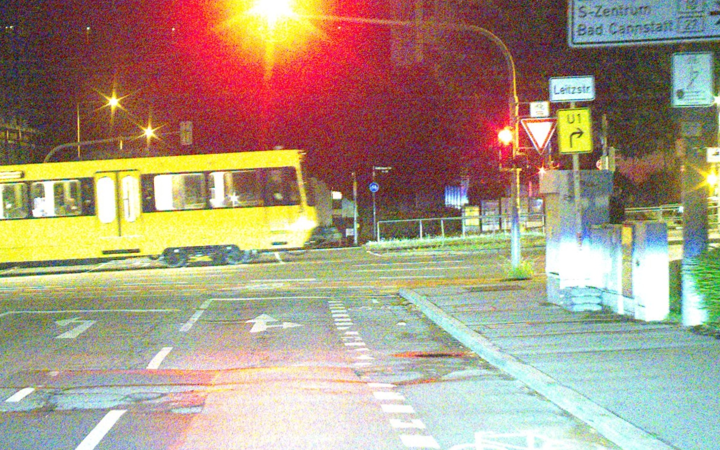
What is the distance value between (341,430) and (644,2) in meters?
8.96

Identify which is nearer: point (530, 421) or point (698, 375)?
point (530, 421)

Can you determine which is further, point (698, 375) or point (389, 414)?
point (698, 375)

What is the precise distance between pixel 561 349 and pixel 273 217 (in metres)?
37.3

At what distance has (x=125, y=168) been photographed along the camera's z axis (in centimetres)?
5534

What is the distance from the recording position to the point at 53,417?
44.9 feet

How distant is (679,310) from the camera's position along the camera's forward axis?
69.6ft

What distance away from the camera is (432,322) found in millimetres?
24866

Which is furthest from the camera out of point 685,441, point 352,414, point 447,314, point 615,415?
point 447,314

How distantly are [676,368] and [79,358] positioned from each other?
701cm

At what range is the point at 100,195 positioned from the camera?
55328 millimetres

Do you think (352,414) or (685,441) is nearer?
(685,441)

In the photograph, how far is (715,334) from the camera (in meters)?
19.3

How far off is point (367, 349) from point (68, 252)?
120ft

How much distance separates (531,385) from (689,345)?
2.83 meters

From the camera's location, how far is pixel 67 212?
55.5 meters

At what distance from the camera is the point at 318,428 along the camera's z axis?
12888mm

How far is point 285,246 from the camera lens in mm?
55078

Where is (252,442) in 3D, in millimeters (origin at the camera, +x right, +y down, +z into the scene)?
(-724, 1460, 12102)

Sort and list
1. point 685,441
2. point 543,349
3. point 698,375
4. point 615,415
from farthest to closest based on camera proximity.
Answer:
1. point 543,349
2. point 698,375
3. point 615,415
4. point 685,441

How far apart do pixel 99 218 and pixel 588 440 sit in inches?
1747

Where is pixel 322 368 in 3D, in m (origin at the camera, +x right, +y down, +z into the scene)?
(-0.38, 1.42, 17.89)

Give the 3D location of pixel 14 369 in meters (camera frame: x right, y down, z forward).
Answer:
(-3.45, 1.44, 17.86)
